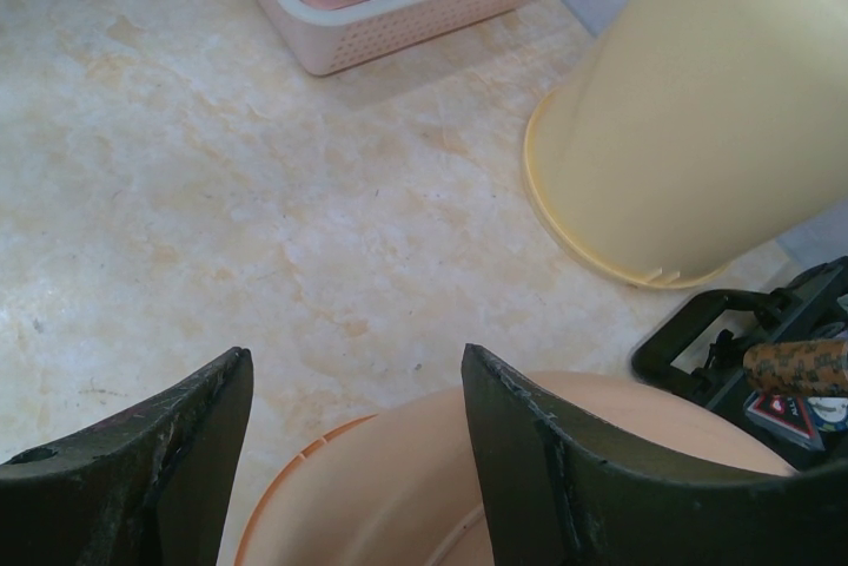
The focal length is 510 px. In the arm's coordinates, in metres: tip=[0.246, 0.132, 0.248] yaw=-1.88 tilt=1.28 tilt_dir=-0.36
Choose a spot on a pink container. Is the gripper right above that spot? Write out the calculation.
Pink container: at (337, 38)
Spot straight below the gripper: (296, 442)
Offset right in the picture ≈ 0.008 m
Offset up in the picture ≈ 0.319 m
Picture right, in the arm's axes = (cos(yaw), sin(yaw)) = (cos(-1.88), sin(-1.88)) = (-0.304, -0.953)
Picture up, in the arm's axes = (-sin(yaw), cos(yaw)) = (0.953, -0.304)
Move = offset right × picture right + offset up × picture up = 0.008 × (-0.304, -0.953) + 0.319 × (0.953, -0.304) = (0.302, -0.105) m
New position = tip + move = (0.246, 0.132) + (0.302, -0.105) = (0.548, 0.027) m
Distance to move = √(0.302² + (-0.105)²) = 0.320 m
Lined up (within 0.02 m)? 0.320 ≥ 0.02, so no
